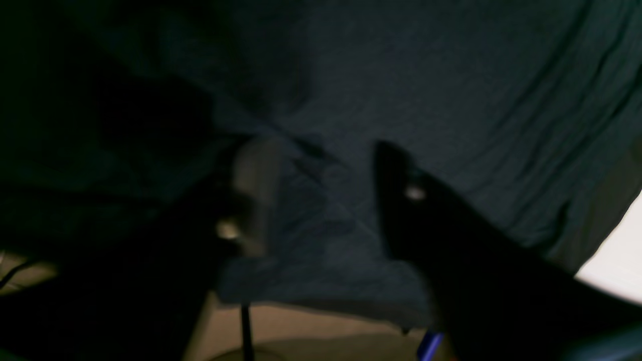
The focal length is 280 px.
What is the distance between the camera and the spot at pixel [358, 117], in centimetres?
15.7 cm
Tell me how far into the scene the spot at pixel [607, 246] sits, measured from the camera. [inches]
14.1 in
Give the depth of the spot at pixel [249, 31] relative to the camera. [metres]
0.121 m
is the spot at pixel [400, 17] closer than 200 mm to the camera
yes
